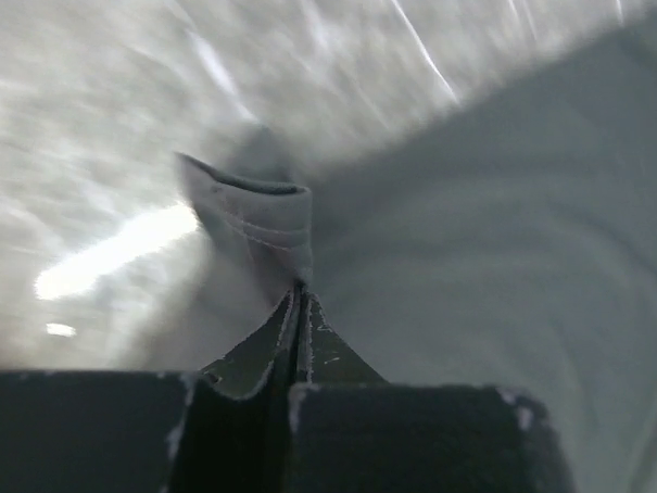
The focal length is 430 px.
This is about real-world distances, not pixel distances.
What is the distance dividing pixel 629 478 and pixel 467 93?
0.989 ft

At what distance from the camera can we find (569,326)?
0.29 m

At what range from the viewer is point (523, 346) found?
0.28 m

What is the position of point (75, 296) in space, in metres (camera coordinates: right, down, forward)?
(-0.136, 0.027, 0.223)

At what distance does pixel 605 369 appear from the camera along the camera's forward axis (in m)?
0.30

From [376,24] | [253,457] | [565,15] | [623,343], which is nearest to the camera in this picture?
[253,457]

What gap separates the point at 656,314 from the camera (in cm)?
30.3

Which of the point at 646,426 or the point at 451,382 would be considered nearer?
the point at 451,382

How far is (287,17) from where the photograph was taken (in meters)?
0.23

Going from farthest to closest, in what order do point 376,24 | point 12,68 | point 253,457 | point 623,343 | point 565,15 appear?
1. point 623,343
2. point 565,15
3. point 376,24
4. point 12,68
5. point 253,457

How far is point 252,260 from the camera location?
0.808ft

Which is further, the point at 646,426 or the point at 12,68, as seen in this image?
the point at 646,426

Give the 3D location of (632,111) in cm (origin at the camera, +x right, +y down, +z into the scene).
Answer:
(20.1, -8.9, 28.3)

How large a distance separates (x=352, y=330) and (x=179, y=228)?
11.6 centimetres

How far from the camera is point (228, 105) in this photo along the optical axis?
230 mm

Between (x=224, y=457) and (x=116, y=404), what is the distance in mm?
20

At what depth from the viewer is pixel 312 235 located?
24.7cm

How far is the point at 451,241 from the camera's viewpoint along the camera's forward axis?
0.27 metres

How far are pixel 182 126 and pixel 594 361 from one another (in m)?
0.31

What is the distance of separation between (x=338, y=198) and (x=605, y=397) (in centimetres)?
24.0

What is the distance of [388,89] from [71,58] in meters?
0.17

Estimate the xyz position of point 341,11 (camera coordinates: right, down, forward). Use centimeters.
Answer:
(0.7, -13.1, 23.8)

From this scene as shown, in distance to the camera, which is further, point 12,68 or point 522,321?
point 522,321
